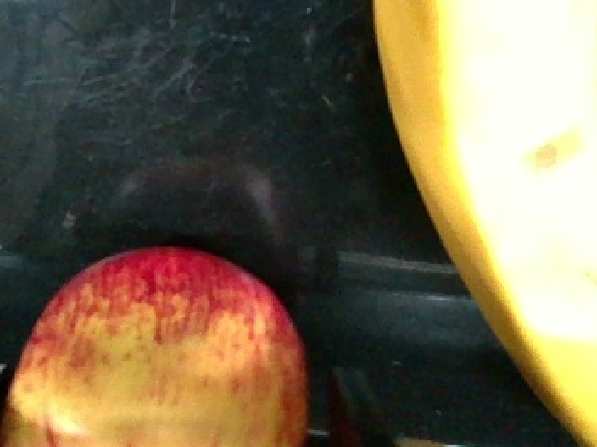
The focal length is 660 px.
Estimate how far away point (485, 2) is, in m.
0.103
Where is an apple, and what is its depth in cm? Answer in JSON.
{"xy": [150, 446], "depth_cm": 12.2}
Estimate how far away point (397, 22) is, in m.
0.117
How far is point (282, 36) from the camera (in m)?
0.150
